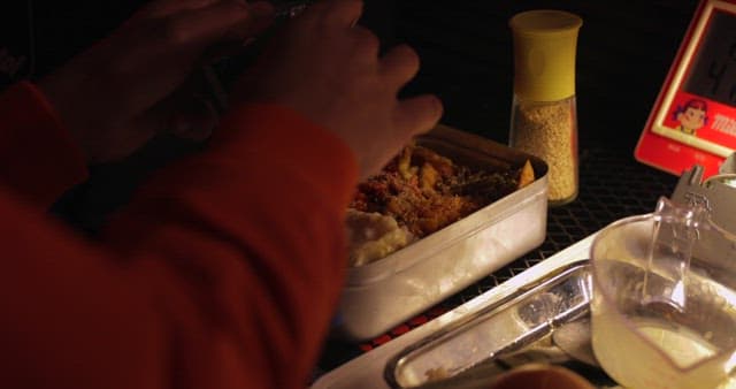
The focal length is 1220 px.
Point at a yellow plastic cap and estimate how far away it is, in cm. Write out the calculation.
Pixel: (544, 54)
Edges: (543, 100), (546, 9)
Span in pixels = √((546 - 543)² + (100 - 9)²) = 91 px
True span ≈ 5.6 cm
Depth = focal length · true span / span in pixels = 1220 · 5.6 / 91 = 75.1 cm
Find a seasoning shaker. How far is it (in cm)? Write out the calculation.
Pixel: (546, 94)
Edges: (539, 9), (556, 205)
Span in pixels = √((556 - 539)² + (205 - 9)²) = 197 px
True span ≈ 12.4 cm
Depth = focal length · true span / span in pixels = 1220 · 12.4 / 197 = 76.8 cm
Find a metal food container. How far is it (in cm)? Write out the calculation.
Pixel: (449, 245)
Edges: (347, 337), (541, 160)
Span in pixels = √((541 - 347)² + (337 - 160)²) = 263 px
True span ≈ 14.8 cm
Depth = focal length · true span / span in pixels = 1220 · 14.8 / 263 = 68.7 cm
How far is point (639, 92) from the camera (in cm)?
86.4
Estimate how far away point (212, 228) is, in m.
0.48
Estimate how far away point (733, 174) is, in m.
0.73
